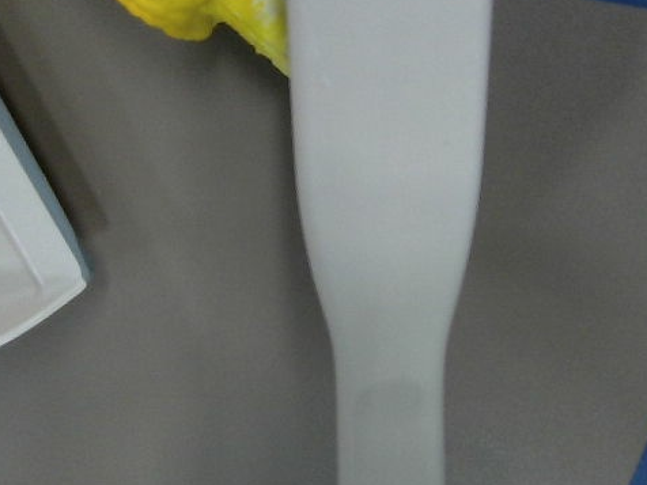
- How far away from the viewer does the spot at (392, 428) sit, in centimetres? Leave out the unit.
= 12.8
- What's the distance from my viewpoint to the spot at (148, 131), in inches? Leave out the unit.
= 8.9
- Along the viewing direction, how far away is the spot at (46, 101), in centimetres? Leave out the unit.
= 23.2
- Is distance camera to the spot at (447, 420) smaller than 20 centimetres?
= Nope.
